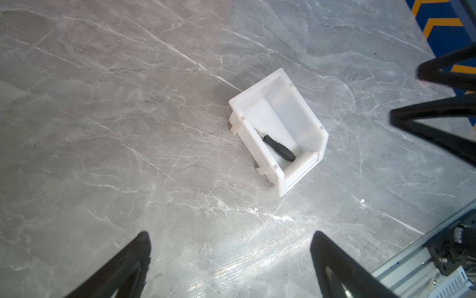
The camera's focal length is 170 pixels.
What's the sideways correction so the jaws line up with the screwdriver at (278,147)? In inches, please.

3.5 to the right

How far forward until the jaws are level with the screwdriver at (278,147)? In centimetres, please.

24.0

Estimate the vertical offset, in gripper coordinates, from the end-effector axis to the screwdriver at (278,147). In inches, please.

2.6 down

